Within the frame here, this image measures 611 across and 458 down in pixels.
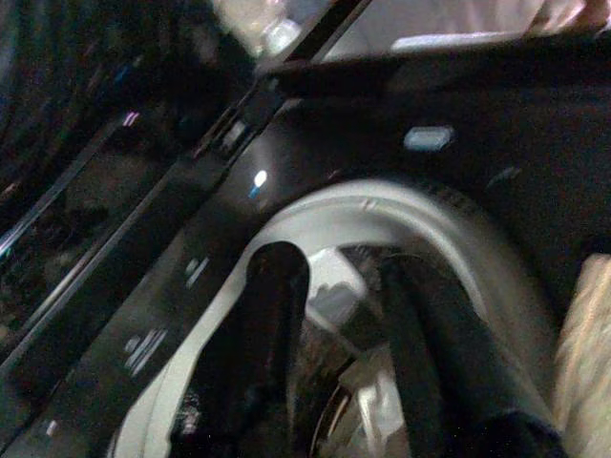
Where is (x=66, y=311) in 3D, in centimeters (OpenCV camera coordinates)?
(-23.1, 7.7, 36.4)

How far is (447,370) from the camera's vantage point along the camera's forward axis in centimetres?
6.3

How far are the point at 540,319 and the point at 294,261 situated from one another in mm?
236

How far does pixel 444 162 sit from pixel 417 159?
28 mm

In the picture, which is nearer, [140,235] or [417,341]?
[417,341]

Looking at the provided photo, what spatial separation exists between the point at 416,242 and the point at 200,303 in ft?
0.86

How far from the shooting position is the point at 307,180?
0.46 metres

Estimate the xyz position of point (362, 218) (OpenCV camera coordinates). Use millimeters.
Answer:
(58, -12, 420)

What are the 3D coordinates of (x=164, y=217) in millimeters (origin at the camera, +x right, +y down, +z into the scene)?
(-149, -14, 399)

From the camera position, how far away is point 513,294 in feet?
0.94

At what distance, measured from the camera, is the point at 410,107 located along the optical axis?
1.135 feet

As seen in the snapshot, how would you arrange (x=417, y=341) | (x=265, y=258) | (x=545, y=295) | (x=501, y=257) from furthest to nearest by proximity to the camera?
(x=501, y=257), (x=545, y=295), (x=265, y=258), (x=417, y=341)

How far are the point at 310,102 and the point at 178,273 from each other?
24.4cm

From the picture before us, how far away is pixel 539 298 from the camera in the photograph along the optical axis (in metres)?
0.26

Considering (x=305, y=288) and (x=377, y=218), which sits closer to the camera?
(x=305, y=288)

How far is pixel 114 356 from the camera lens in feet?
1.35

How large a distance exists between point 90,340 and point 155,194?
0.16 m

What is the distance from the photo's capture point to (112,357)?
1.345 ft

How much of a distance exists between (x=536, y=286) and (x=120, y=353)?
40.3 centimetres

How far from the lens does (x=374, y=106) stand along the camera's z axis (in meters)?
0.38

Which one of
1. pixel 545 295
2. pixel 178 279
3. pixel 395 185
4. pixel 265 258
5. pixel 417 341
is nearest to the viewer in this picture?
pixel 417 341

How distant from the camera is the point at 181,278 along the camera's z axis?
43.3cm

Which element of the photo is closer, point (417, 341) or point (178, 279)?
point (417, 341)
